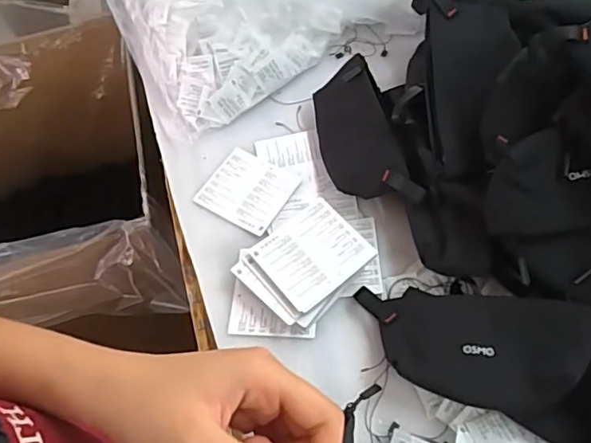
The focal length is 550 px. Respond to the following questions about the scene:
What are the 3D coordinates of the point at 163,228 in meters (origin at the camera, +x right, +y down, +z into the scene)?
(-0.205, 0.011, 0.860)

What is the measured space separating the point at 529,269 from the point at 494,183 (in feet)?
0.285

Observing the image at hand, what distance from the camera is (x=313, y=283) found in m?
0.554

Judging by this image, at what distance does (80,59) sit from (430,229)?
2.766 ft

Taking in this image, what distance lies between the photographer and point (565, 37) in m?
0.476

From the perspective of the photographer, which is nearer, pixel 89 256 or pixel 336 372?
pixel 336 372

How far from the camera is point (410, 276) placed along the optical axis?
57.3cm

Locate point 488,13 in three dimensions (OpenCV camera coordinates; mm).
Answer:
(204, -219, 571)

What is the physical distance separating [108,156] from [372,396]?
1.003 meters

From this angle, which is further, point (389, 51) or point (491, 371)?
point (389, 51)

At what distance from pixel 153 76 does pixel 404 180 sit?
37.9cm

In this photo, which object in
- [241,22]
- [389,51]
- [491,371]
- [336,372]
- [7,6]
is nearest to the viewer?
[491,371]

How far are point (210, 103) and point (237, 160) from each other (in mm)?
83

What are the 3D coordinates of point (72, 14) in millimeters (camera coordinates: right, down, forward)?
(-430, -399, 1070)

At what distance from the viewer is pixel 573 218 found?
1.654ft

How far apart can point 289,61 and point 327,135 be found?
14.1cm

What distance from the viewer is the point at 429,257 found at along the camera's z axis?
0.548 meters

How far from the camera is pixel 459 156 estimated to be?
1.785ft

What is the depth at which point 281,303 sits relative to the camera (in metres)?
0.557

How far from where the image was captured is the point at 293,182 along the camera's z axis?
64.9cm

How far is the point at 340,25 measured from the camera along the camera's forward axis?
2.440ft

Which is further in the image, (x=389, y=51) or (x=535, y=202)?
(x=389, y=51)

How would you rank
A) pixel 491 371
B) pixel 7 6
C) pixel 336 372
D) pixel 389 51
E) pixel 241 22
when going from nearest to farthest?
pixel 491 371 < pixel 336 372 < pixel 241 22 < pixel 389 51 < pixel 7 6
